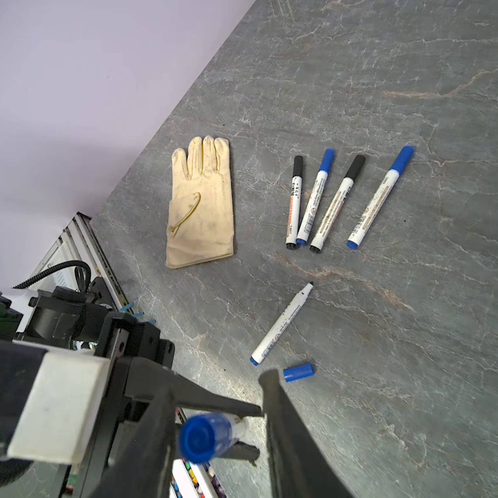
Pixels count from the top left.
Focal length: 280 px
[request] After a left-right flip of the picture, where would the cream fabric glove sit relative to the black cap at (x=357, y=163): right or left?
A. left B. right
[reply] B
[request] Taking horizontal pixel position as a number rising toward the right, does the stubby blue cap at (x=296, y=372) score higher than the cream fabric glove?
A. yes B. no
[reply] A
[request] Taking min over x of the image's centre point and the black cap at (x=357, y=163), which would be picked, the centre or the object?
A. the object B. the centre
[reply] B
